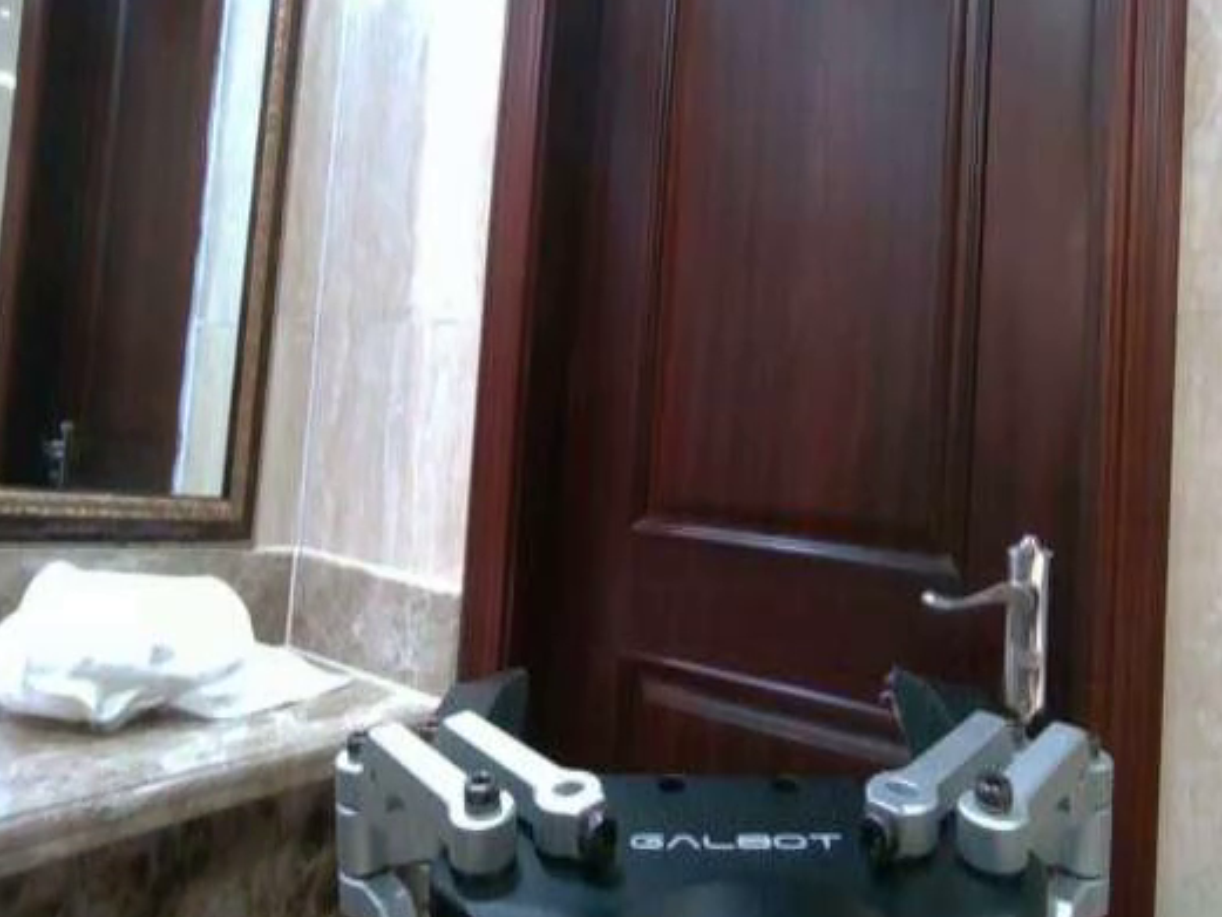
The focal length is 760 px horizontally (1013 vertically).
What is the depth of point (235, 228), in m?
1.39
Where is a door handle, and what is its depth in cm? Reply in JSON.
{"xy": [1021, 592], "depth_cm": 81.2}
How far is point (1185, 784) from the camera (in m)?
0.66
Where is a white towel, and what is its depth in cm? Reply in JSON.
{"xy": [97, 648], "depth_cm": 80.4}
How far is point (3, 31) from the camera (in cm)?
187.3
